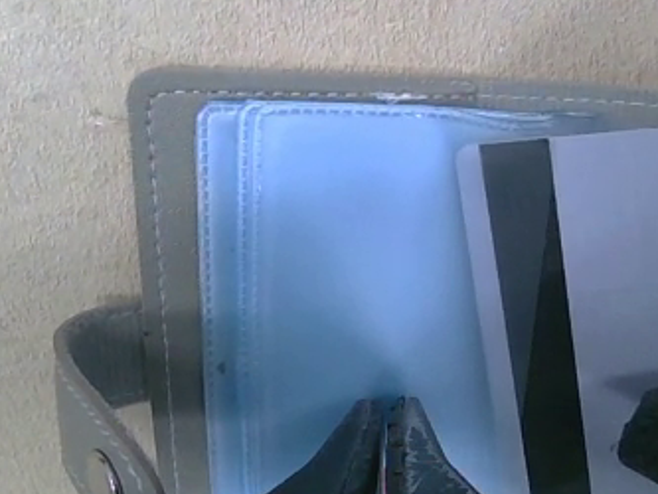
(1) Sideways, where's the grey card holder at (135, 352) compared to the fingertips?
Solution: 1.8 inches to the left
